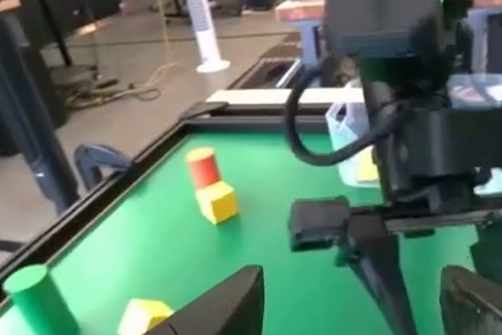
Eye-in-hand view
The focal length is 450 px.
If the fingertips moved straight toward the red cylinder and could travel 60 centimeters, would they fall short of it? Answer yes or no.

no

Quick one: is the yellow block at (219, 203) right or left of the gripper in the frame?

left

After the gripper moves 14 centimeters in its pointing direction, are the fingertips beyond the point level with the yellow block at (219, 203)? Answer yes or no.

no

